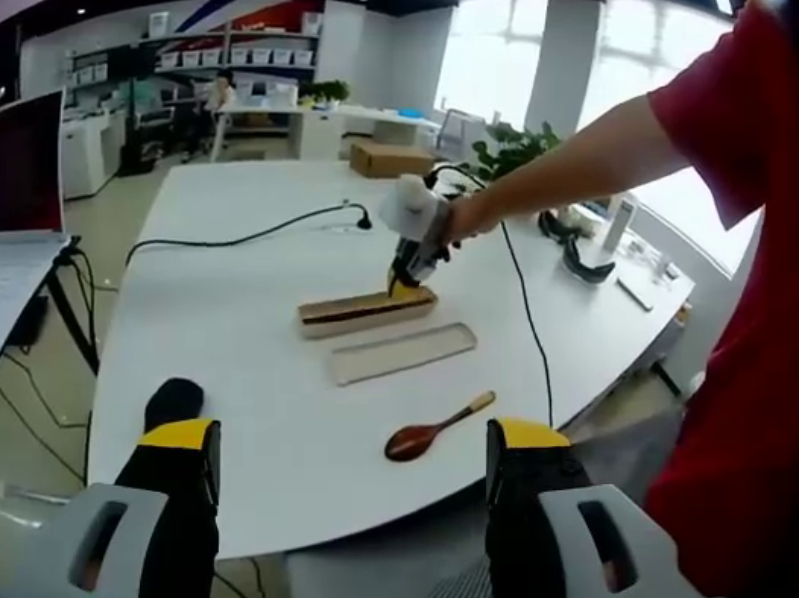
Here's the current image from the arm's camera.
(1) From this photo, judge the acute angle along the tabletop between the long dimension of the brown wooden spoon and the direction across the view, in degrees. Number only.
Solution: 40
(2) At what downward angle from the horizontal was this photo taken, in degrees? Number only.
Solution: 37
